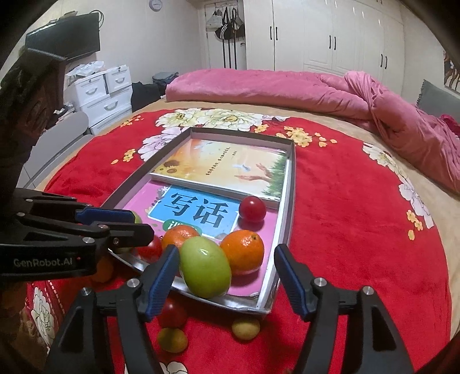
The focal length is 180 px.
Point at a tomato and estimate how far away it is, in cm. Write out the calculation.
Pixel: (253, 209)
Edge pixels: (239, 207), (266, 211)
Size in the image = √((266 − 239)² + (211 − 207)²) = 27 px
True size ≈ 3.1 cm
Distance = focal length × true size / size in the image = 180 × 3.1 / 27 = 20.7 cm
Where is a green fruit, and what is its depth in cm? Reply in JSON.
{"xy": [205, 268], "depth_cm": 12.0}
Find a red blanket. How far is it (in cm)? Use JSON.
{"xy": [363, 227], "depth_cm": 18.5}
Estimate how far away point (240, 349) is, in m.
0.11
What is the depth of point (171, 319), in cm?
12.0
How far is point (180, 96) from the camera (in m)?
0.69
